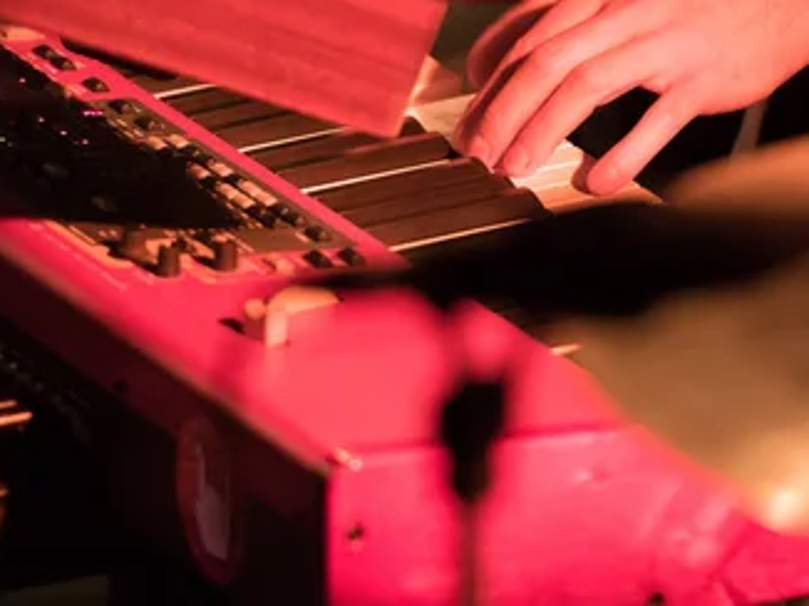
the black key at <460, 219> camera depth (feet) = 5
